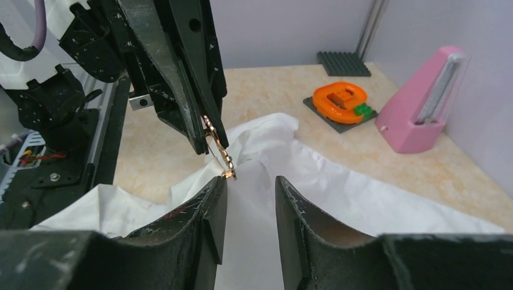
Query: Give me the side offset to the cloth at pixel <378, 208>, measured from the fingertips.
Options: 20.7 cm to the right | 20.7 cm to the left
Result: 20.7 cm to the right
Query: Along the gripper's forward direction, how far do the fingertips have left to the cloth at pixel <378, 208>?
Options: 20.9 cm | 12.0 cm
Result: 12.0 cm
